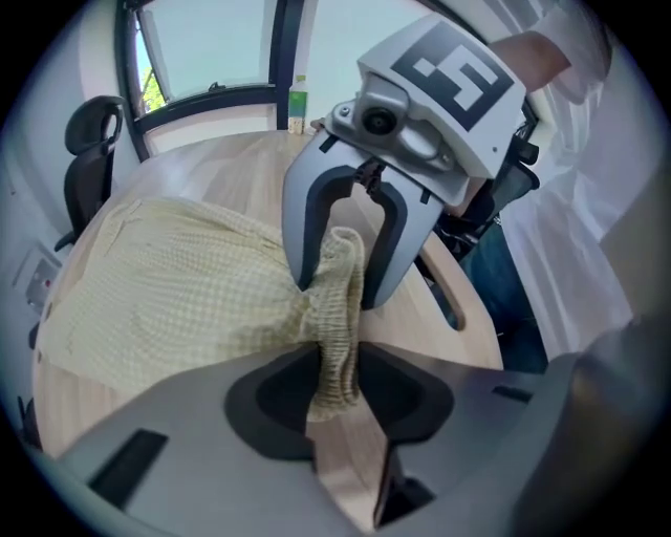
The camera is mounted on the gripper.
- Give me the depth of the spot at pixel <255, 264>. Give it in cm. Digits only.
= 13.7
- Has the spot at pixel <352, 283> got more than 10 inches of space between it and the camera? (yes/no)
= no
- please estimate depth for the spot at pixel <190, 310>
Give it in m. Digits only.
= 0.096
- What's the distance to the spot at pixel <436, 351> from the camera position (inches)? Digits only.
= 4.5
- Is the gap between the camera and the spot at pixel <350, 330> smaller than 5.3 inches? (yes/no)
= yes
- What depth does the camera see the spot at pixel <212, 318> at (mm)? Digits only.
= 100
